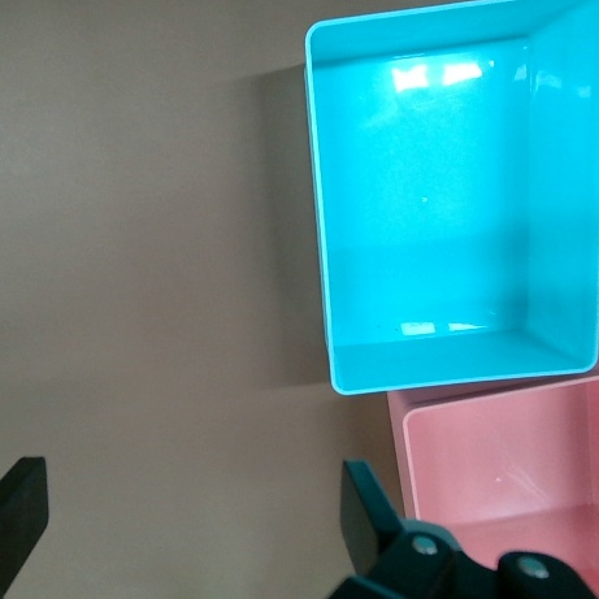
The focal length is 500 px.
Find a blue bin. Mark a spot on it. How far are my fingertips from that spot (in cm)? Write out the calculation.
Where the fingertips would meet: at (198, 472), depth: about 16.4 cm
Blue bin: at (460, 114), depth: about 50.0 cm
Ahead = object depth - fingertip depth = 50.0 - 16.4 = 33.6 cm
Right of the fingertips: about 24.0 cm
Down from the fingertips: about -23.4 cm
Total distance = sqrt(ahead^2 + right^2 + down^2) = sqrt(33.6^2 + 24.0^2 + (-23.4)^2) = 47.5 cm
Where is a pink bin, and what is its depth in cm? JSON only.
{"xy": [530, 465], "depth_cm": 57.7}
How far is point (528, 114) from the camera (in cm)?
49.7
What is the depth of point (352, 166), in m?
0.514
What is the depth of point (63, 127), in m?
0.513
